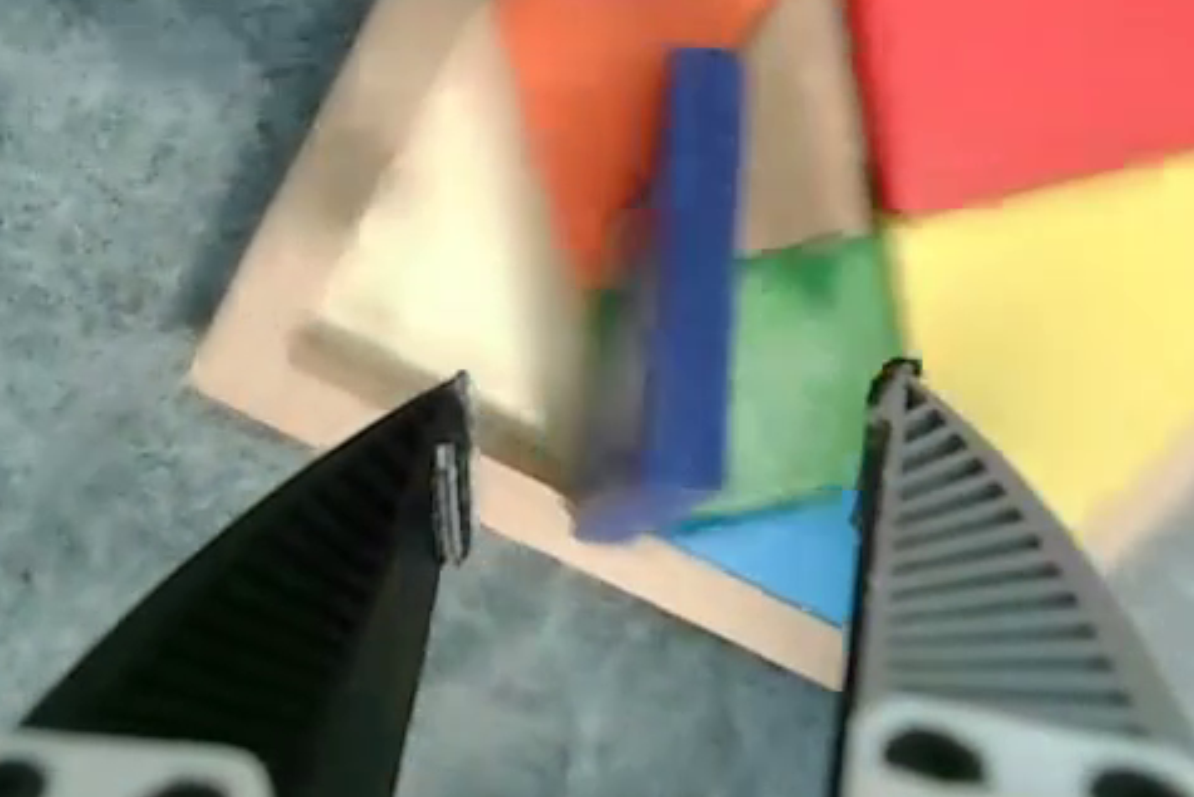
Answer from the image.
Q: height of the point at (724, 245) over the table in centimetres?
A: It's 2.5 centimeters up.
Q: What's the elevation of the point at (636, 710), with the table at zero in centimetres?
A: It's 0.0 centimeters up.
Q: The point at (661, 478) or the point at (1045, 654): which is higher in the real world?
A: The point at (1045, 654) is higher.
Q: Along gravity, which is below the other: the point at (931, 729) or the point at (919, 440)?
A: The point at (919, 440) is lower.
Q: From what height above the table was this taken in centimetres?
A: The camera is at 13.4 centimeters.
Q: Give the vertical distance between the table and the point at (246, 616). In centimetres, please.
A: It's 5.8 centimeters up.
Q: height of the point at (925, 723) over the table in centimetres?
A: Its height is 7.4 centimeters.
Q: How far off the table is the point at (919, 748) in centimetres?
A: It's 7.6 centimeters up.
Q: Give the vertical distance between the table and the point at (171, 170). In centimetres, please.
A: It's 0.0 centimeters up.
